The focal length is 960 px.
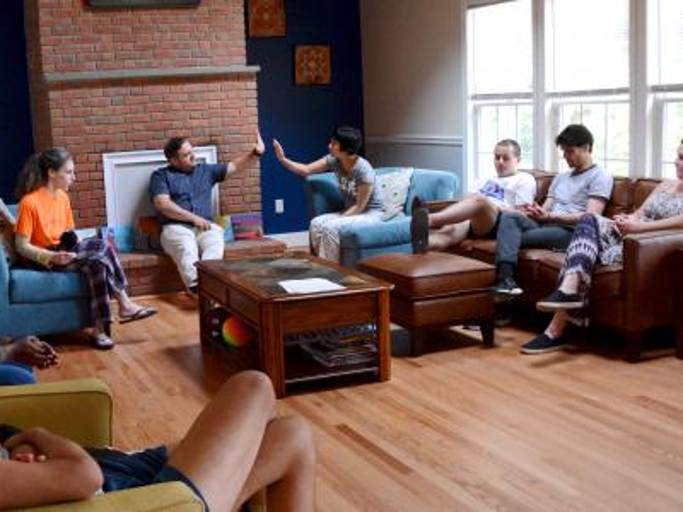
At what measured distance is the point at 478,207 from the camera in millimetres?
5454

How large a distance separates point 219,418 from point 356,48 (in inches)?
258

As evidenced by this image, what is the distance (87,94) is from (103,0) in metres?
0.65

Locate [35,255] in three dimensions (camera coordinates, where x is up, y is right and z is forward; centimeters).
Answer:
(0, -160, 489)

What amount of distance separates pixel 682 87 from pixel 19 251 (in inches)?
144

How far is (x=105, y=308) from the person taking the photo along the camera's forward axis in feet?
16.4

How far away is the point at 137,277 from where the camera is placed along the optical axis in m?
6.21

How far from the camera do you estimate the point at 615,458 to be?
3.32 meters

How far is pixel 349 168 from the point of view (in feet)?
20.9

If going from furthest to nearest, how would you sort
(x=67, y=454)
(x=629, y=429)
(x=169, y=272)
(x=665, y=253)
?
1. (x=169, y=272)
2. (x=665, y=253)
3. (x=629, y=429)
4. (x=67, y=454)

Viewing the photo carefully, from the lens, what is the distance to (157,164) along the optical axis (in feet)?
22.4

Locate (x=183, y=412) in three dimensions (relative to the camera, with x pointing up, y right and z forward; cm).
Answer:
(-64, -65, 390)

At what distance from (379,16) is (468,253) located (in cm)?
318

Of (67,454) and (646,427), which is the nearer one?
(67,454)

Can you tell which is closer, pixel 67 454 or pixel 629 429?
pixel 67 454

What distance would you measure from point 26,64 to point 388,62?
290 cm

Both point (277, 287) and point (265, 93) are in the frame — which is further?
point (265, 93)

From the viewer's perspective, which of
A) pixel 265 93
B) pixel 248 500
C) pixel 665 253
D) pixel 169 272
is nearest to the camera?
pixel 248 500

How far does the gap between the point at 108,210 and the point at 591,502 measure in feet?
15.0

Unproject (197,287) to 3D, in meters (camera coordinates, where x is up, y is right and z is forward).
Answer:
(-0.18, -0.82, 5.42)

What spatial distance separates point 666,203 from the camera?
4.88m

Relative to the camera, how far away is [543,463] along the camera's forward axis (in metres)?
3.28

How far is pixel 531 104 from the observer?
21.6 ft
